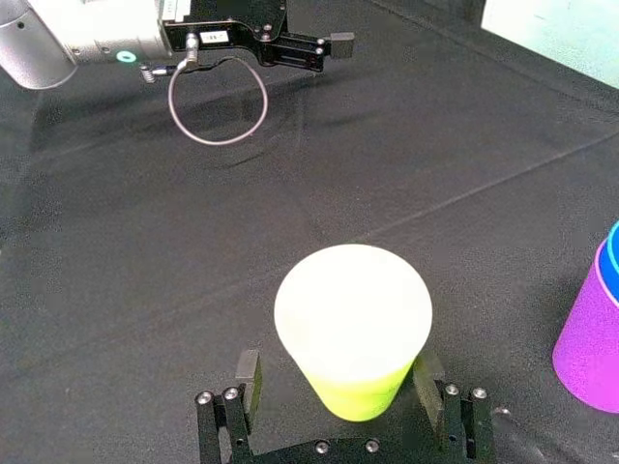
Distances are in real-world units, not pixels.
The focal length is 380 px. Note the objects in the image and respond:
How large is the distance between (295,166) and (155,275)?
0.514 ft

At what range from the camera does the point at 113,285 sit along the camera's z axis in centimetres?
28.4

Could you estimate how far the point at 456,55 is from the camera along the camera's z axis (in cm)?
47.2

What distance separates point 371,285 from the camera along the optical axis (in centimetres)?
16.3

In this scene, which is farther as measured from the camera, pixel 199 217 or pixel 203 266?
pixel 199 217

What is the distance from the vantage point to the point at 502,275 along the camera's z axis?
0.833ft

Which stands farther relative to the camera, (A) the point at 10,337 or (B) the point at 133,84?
(B) the point at 133,84

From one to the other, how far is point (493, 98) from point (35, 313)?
45.9 centimetres

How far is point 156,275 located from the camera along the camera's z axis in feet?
0.94

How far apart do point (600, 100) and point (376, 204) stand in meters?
0.27

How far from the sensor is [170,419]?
21.4 centimetres

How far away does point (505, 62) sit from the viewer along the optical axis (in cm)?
44.7

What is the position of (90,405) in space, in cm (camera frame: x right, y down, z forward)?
(-13.3, 10.0, 22.4)

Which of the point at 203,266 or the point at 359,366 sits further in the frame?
the point at 203,266

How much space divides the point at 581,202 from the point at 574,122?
11.3 cm

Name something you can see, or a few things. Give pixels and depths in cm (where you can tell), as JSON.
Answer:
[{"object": "blue cup", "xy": [612, 259]}, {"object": "black table", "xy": [117, 251], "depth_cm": 30.7}, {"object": "purple cup", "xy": [588, 343], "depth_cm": 17.0}, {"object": "yellow-green cup", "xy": [354, 330], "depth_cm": 14.9}]

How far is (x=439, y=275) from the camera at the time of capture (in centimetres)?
26.0

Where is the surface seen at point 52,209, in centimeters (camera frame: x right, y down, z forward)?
(-24.3, -2.7, 35.3)
